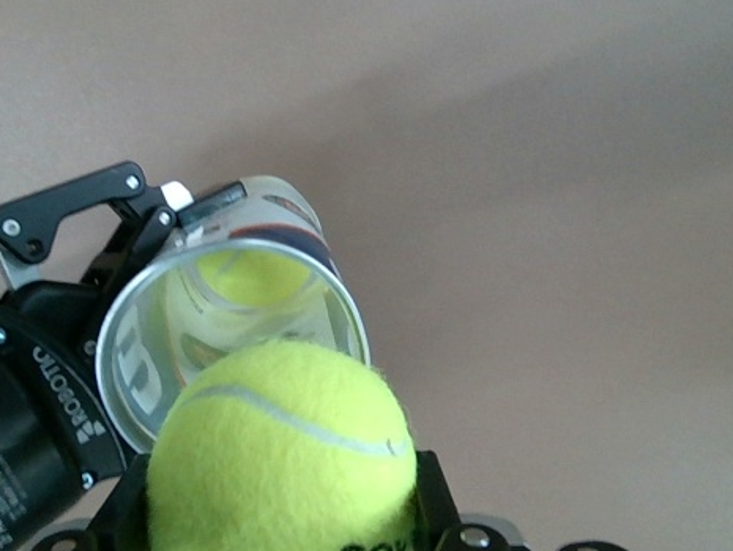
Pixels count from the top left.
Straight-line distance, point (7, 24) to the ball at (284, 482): 38.7 centimetres.
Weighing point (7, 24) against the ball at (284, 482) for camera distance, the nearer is the ball at (284, 482).
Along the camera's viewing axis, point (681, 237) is 42.7 centimetres out.
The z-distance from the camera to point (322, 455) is 12.9 centimetres.
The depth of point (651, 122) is 39.8 centimetres.
